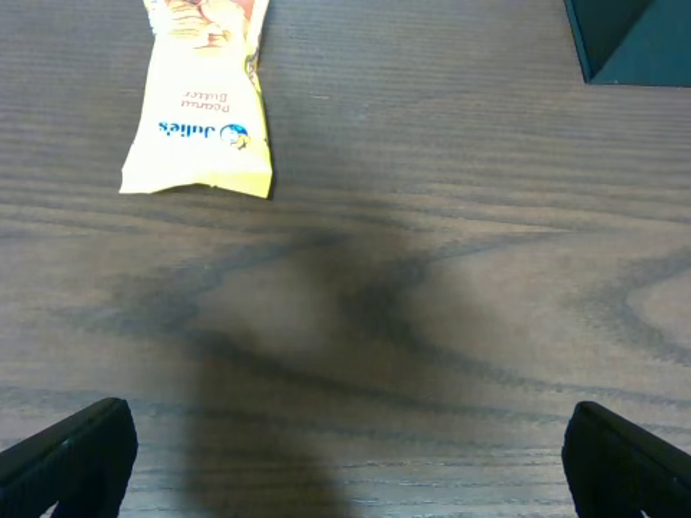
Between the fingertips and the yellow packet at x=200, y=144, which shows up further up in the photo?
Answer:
In the photo, the yellow packet at x=200, y=144 appears further up.
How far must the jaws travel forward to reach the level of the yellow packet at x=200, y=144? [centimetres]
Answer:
13.7 cm ahead.
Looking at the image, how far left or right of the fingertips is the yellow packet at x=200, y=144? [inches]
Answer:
2.5 in to the left, approximately.
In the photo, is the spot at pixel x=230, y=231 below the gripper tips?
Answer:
No.
